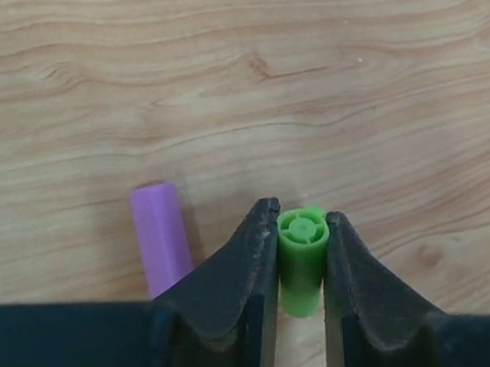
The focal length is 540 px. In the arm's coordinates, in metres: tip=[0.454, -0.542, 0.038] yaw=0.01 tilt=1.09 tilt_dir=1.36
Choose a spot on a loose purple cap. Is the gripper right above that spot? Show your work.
Loose purple cap: at (160, 237)
Where the gripper would land: (283, 222)
Offset right in the image ≈ -0.037 m
Offset up in the image ≈ -0.006 m
Image right, in the arm's axes = (cos(yaw), sin(yaw)) = (cos(0.01), sin(0.01)) = (1.000, 0.010)
Image up, in the arm's axes = (-sin(yaw), cos(yaw)) = (-0.010, 1.000)
Move = offset right · image right + offset up · image up = -0.037 · (1.000, 0.010) + (-0.006) · (-0.010, 1.000) = (-0.037, -0.006) m
New position = tip + move = (0.454, -0.542) + (-0.037, -0.006) = (0.417, -0.548) m
Distance to move = √((-0.037)² + (-0.006)²) = 0.037 m
Lined up (within 0.02 m)? 0.037 ≥ 0.02, so no
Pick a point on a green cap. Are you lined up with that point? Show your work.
Green cap: at (300, 257)
Where the gripper would land: (283, 222)
Offset right in the image ≈ -0.009 m (measured parallel to the ground, though from here the point appears right of the landing spot)
Offset up in the image ≈ -0.009 m
Image right, in the arm's axes = (cos(yaw), sin(yaw)) = (cos(0.01), sin(0.01)) = (1.000, 0.010)
Image up, in the arm's axes = (-sin(yaw), cos(yaw)) = (-0.010, 1.000)
Move = offset right · image right + offset up · image up = -0.009 · (1.000, 0.010) + (-0.009) · (-0.010, 1.000) = (-0.009, -0.009) m
New position = tip + move = (0.454, -0.542) + (-0.009, -0.009) = (0.445, -0.551) m
Distance to move = √((-0.009)² + (-0.009)²) = 0.013 m
Lined up (within 0.02 m)? 0.013 < 0.02, so yes
